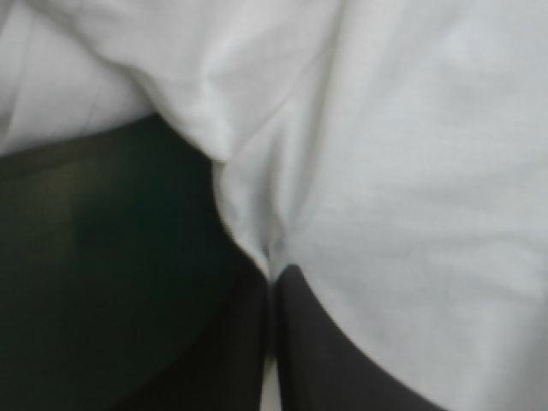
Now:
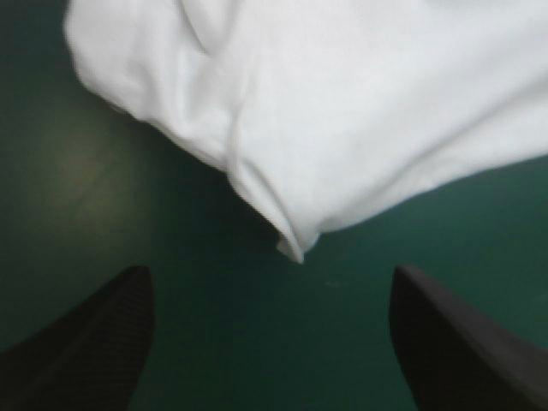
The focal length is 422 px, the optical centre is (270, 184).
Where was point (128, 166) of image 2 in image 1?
out of view
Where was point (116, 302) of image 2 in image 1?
on the gripper
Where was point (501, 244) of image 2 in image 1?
out of view
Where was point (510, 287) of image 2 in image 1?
out of view
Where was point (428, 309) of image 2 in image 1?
on the gripper
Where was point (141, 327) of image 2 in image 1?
on the gripper
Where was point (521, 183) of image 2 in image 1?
out of view
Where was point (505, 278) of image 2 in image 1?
out of view
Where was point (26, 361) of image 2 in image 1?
on the gripper
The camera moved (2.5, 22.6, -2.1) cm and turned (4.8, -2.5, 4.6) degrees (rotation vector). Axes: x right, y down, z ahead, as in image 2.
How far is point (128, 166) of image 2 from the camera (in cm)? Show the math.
Match in image 1: out of view, so can't triangulate
Depth by eye ≈ 17.8 cm
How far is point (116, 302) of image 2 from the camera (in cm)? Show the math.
Match in image 1: it moves with the camera, so can't triangulate
Depth by eye ≈ 9.5 cm
